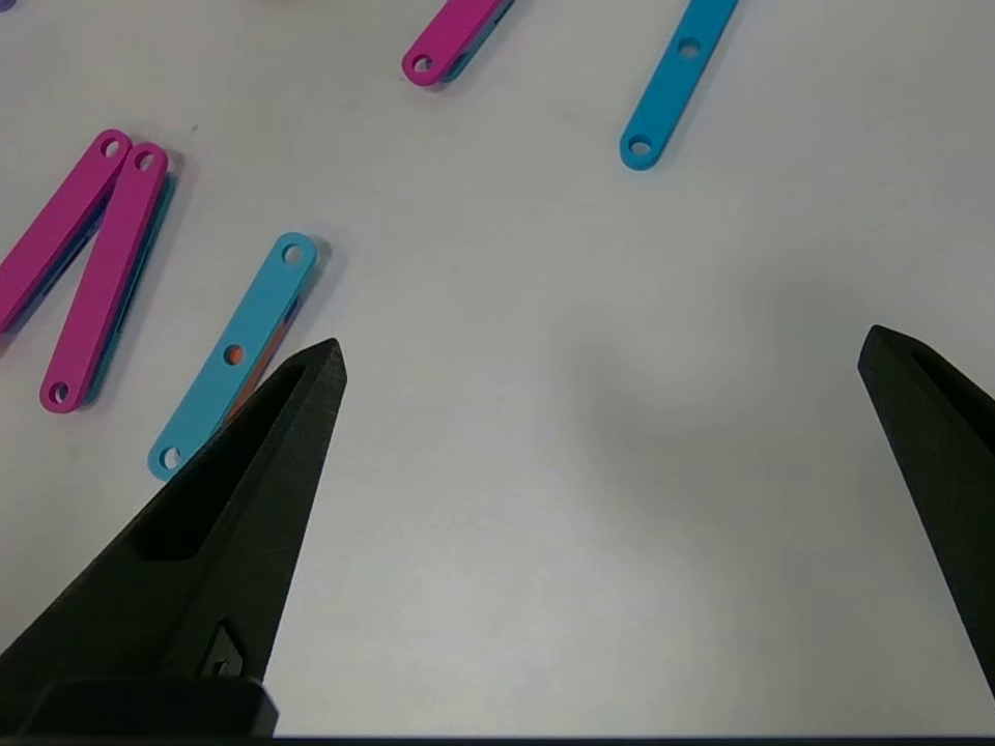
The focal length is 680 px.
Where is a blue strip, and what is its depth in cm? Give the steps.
Pixel: (267, 307)
Endpoints: (163, 478), (309, 237)
Size in pixels = √((309 − 163)² + (478 − 237)²) = 282 px
True size ≈ 11.7 cm
Distance = focal length × true size ÷ size in pixels = 680 × 11.7 ÷ 282 = 28.2 cm
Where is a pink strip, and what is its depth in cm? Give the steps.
Pixel: (87, 327)
Endpoints: (57, 411), (154, 145)
Size in pixels = √((154 − 57)² + (411 − 145)²) = 283 px
True size ≈ 12.7 cm
Distance = focal length × true size ÷ size in pixels = 680 × 12.7 ÷ 283 = 30.5 cm
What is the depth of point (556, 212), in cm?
29.1
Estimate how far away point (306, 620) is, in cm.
27.2
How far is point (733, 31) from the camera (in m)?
0.296
